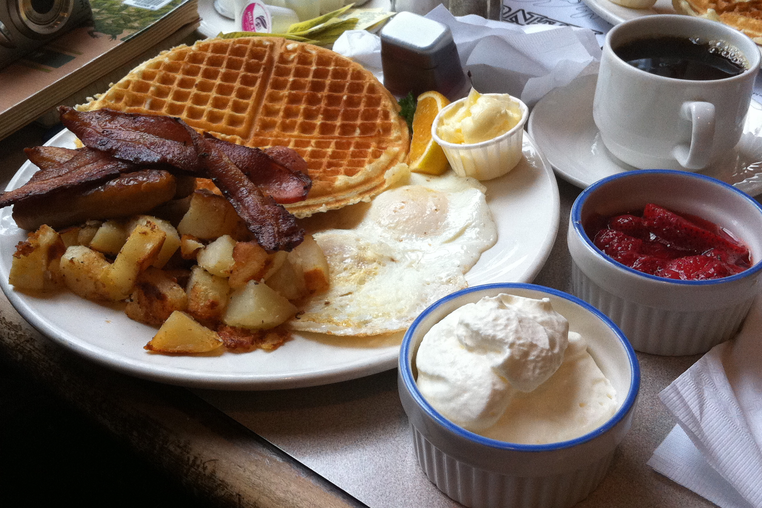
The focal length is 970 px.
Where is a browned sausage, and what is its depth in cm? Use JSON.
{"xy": [98, 201], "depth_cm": 47.3}
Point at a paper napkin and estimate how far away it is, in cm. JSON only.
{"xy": [500, 53], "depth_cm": 59.2}
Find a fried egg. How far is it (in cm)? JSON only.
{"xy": [398, 255], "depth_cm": 48.7}
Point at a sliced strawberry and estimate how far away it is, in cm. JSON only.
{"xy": [685, 233], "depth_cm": 43.8}
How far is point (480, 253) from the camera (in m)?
0.481
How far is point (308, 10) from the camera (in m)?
0.719
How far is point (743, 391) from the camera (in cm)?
41.3
